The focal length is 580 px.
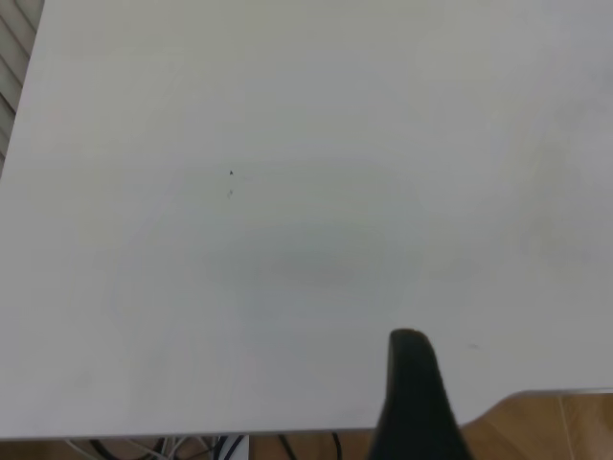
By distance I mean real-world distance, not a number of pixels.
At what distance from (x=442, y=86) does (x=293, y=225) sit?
0.215 m

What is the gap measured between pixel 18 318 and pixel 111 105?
0.231 meters

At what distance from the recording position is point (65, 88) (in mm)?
620

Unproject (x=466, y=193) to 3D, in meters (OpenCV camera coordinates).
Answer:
(0.143, -0.041, 0.547)

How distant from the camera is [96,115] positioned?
603mm

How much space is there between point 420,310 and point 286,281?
11.8 cm

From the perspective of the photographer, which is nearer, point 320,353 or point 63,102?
point 320,353

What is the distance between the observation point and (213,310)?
50.9cm

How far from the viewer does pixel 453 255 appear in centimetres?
52.1

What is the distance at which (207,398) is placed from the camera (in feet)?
1.569

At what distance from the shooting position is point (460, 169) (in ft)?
1.834

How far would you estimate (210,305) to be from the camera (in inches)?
20.14

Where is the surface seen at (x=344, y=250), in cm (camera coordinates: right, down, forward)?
(2.8, 1.2, 52.8)

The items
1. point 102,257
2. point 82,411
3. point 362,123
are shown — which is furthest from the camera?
point 362,123

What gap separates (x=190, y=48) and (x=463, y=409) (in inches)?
17.93

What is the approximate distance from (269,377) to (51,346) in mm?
188

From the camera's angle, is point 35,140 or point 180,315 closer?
point 180,315

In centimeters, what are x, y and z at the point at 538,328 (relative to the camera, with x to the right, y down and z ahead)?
(18.7, 7.6, 49.1)

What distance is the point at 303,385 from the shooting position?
1.571 ft

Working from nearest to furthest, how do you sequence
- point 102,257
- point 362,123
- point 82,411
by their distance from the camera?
1. point 82,411
2. point 102,257
3. point 362,123

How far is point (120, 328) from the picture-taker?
1.660 ft

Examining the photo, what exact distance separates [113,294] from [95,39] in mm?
302
